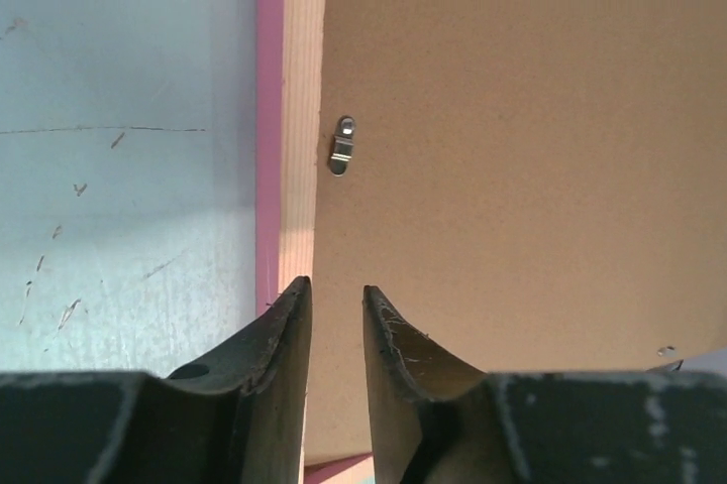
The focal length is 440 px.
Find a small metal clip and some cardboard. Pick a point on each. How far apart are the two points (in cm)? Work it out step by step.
Small metal clip: at (343, 140), depth ≈ 18.3 cm
Cardboard: at (542, 207), depth ≈ 26.6 cm
Difference across the image ≈ 12.5 cm
Depth difference = 26.6 - 18.3 = 8.3 cm
Total distance = √(difference across the image² + depth difference²) = √(12.5² + 8.3²) = 15.0 cm
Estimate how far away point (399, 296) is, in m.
0.23
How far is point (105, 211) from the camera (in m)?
0.14
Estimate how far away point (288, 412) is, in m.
0.10
